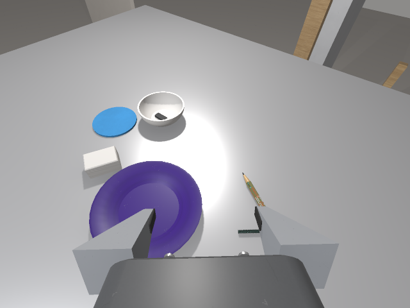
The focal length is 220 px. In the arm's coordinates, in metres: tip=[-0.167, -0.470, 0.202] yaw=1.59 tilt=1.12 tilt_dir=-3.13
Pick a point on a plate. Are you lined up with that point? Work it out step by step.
Plate: pixel (150, 193)
Going straight down, the gripper lands at: (202, 265)
Error right in the image ~ -0.079 m
Error up in the image ~ 0.101 m
Image right, in the arm's axes = (cos(yaw), sin(yaw)) = (cos(1.59), sin(1.59)) = (-0.019, 1.000)
Image up, in the arm's axes = (-sin(yaw), cos(yaw)) = (-1.000, -0.019)
Move = error right * image right + error up * image up = -0.079 * (-0.019, 1.000) + 0.101 * (-1.000, -0.019) = (-0.099, -0.081) m
Target = tip + move = (-0.167, -0.470) + (-0.099, -0.081) = (-0.266, -0.551) m
Length of the move = sqrt((-0.099)**2 + (-0.081)**2) = 0.128 m
Lined up (within 0.02 m)? 0.128 >= 0.02, so no
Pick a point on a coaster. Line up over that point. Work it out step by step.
Coaster: pixel (115, 122)
Going straight down, the gripper lands at: (202, 265)
Error right in the image ~ -0.170 m
Error up in the image ~ 0.258 m
Image right, in the arm's axes = (cos(yaw), sin(yaw)) = (cos(1.59), sin(1.59)) = (-0.019, 1.000)
Image up, in the arm's axes = (-sin(yaw), cos(yaw)) = (-1.000, -0.019)
Move = error right * image right + error up * image up = -0.170 * (-0.019, 1.000) + 0.258 * (-1.000, -0.019) = (-0.255, -0.175) m
Target = tip + move = (-0.167, -0.470) + (-0.255, -0.175) = (-0.422, -0.645) m
Length of the move = sqrt((-0.255)**2 + (-0.175)**2) = 0.309 m
Already lined up (within 0.02 m)? 0.309 >= 0.02, so no
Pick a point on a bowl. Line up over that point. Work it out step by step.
Bowl: pixel (161, 106)
Going straight down, the gripper lands at: (202, 265)
Error right in the image ~ -0.082 m
Error up in the image ~ 0.303 m
Image right, in the arm's axes = (cos(yaw), sin(yaw)) = (cos(1.59), sin(1.59)) = (-0.019, 1.000)
Image up, in the arm's axes = (-sin(yaw), cos(yaw)) = (-1.000, -0.019)
Move = error right * image right + error up * image up = -0.082 * (-0.019, 1.000) + 0.303 * (-1.000, -0.019) = (-0.301, -0.088) m
Target = tip + move = (-0.167, -0.470) + (-0.301, -0.088) = (-0.468, -0.558) m
Length of the move = sqrt((-0.301)**2 + (-0.088)**2) = 0.314 m
Already lined up (within 0.02 m)? 0.314 >= 0.02, so no
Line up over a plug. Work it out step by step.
Plug: pixel (160, 116)
Going straight down, the gripper lands at: (202, 265)
Error right in the image ~ -0.082 m
Error up in the image ~ 0.271 m
Image right, in the arm's axes = (cos(yaw), sin(yaw)) = (cos(1.59), sin(1.59)) = (-0.019, 1.000)
Image up, in the arm's axes = (-sin(yaw), cos(yaw)) = (-1.000, -0.019)
Move = error right * image right + error up * image up = -0.082 * (-0.019, 1.000) + 0.271 * (-1.000, -0.019) = (-0.269, -0.087) m
Target = tip + move = (-0.167, -0.470) + (-0.269, -0.087) = (-0.436, -0.557) m
Length of the move = sqrt((-0.269)**2 + (-0.087)**2) = 0.283 m
Already lined up (within 0.02 m)? 0.283 >= 0.02, so no
